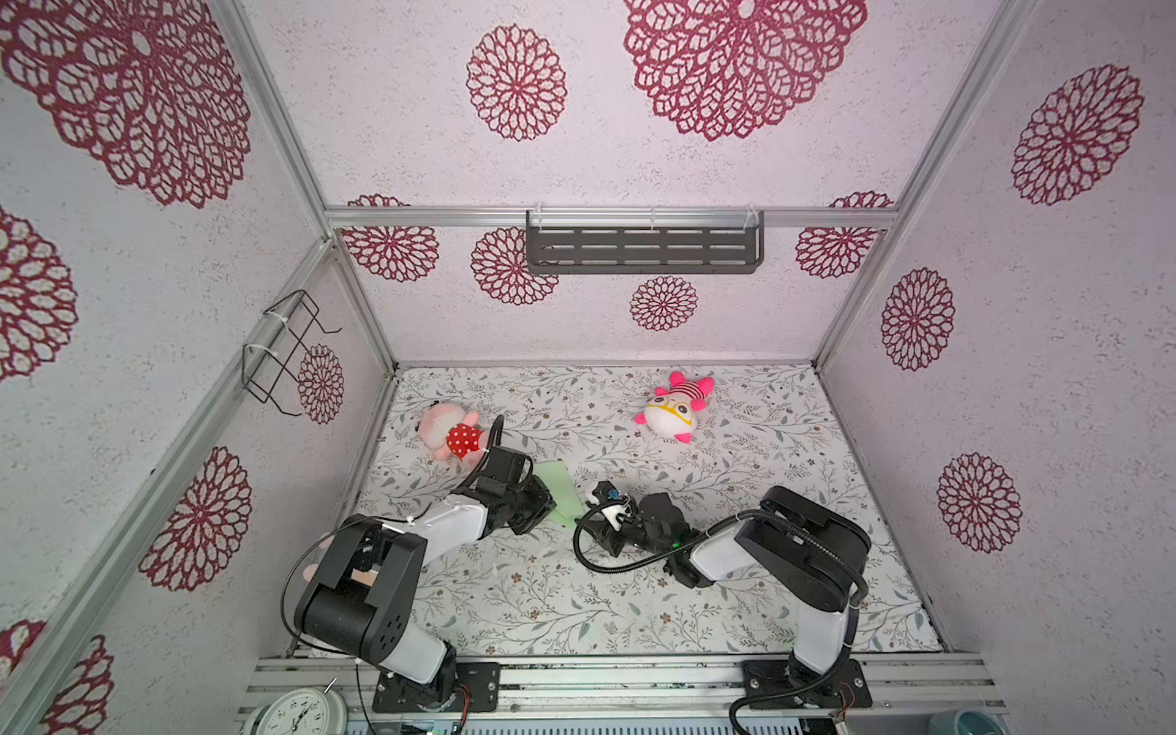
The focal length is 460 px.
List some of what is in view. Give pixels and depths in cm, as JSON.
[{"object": "teal cup", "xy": [958, 721], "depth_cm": 66.4}, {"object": "white analog clock", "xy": [302, 710], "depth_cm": 69.8}, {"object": "white pink owl plush", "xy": [672, 412], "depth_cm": 104.0}]
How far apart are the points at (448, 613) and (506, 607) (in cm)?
10.5
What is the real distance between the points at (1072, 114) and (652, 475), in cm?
86.3
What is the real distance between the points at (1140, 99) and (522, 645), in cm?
114.5
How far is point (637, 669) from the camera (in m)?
0.785
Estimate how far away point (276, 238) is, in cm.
83.2
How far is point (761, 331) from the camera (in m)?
1.222
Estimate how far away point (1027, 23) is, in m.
0.695
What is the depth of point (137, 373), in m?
0.568
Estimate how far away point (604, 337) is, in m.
1.234
